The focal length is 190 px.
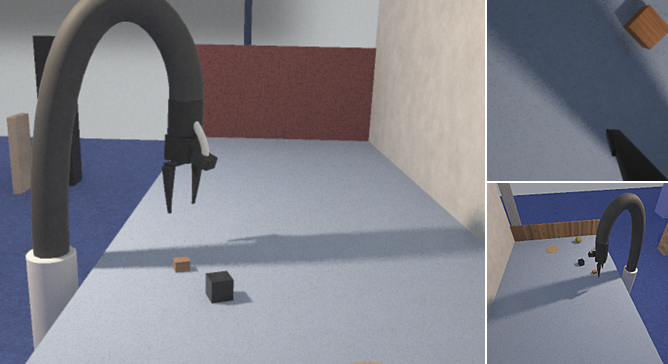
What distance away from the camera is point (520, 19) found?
0.566 ft

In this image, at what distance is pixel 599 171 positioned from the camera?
0.230 metres

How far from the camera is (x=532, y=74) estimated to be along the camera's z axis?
0.189 metres

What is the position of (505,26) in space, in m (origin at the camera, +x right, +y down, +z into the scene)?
(-0.066, -0.060, 0.174)

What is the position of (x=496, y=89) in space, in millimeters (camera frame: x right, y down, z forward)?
(-83, -1, 194)

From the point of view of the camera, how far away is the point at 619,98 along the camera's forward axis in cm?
19.9

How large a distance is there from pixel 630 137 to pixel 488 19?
190 millimetres

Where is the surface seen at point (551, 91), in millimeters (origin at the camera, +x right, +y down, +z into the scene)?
(-27, 1, 195)

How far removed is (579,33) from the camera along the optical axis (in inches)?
6.97

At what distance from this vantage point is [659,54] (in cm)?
18.5

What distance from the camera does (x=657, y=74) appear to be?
7.53 inches

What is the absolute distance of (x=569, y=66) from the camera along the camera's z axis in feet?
0.614

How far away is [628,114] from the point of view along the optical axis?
0.205 meters
